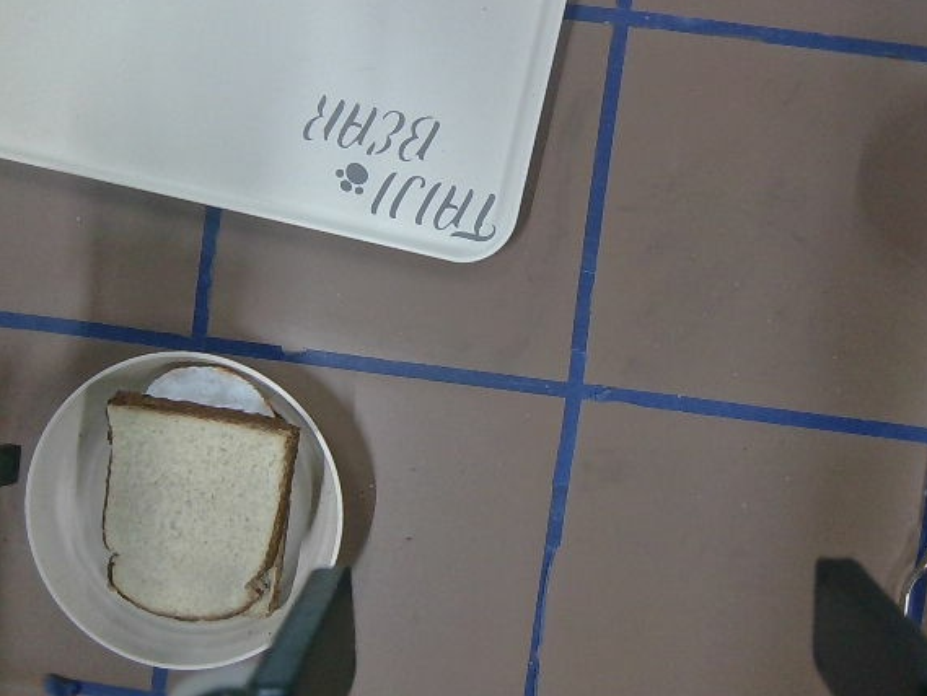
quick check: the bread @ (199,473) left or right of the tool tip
Left.

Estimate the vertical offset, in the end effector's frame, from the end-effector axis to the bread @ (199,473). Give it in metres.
Down: 0.072 m.

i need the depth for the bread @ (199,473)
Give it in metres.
0.447 m.

